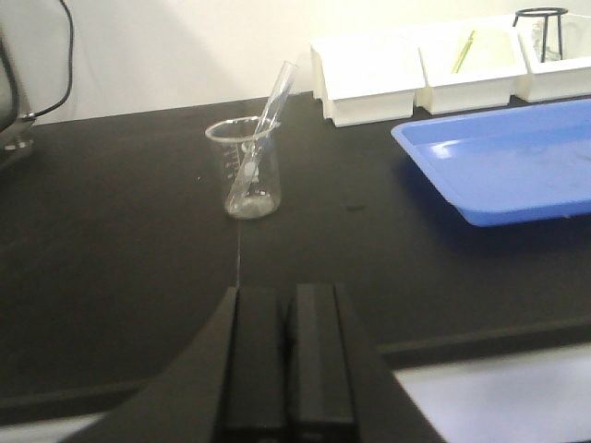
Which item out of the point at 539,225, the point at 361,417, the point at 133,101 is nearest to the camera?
the point at 361,417

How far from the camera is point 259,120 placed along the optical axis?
1.756ft

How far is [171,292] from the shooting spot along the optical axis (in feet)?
1.373

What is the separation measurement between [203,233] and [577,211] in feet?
1.231

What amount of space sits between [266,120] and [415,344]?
295 millimetres

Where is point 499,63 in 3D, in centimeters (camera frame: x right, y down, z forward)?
(34.9, -23.4, 77.5)

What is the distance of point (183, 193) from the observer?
1.977 ft

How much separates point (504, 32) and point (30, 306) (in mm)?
776

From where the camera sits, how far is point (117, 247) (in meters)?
0.497

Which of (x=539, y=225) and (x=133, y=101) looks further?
(x=133, y=101)

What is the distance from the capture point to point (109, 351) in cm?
36.0

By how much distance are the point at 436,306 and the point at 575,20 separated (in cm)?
72.2

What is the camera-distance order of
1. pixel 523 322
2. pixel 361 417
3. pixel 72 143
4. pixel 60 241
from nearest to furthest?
pixel 361 417, pixel 523 322, pixel 60 241, pixel 72 143

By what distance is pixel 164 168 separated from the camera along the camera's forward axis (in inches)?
27.11

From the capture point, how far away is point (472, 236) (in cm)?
44.5

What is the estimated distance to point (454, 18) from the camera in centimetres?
96.8

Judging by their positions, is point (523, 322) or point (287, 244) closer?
point (523, 322)

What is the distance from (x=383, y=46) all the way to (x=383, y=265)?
0.593 metres

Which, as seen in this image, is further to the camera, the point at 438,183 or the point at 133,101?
the point at 133,101

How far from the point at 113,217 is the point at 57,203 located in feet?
0.360

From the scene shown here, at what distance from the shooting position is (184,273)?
0.442 meters

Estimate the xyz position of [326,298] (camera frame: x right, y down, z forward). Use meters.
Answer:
(0.009, 0.023, 0.109)

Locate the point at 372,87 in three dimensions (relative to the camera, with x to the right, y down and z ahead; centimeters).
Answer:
(13.2, -18.4, 73.1)
